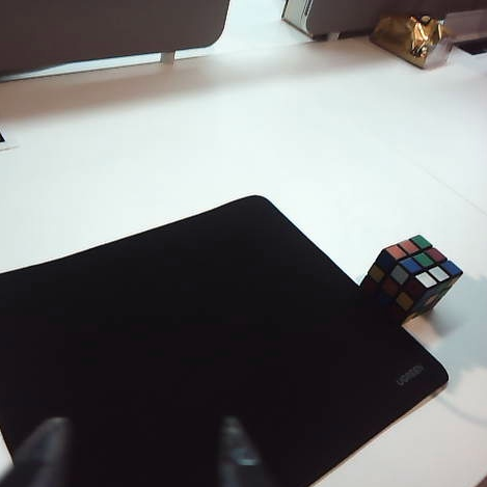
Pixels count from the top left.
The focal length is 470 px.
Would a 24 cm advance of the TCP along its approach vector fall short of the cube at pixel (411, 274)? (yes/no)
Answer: Yes
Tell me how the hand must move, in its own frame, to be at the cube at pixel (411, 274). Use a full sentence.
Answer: In the end effector's frame, the offset from the fingertips to the cube at pixel (411, 274) is 21.5 cm to the right, 15.7 cm down and 31.7 cm forward.
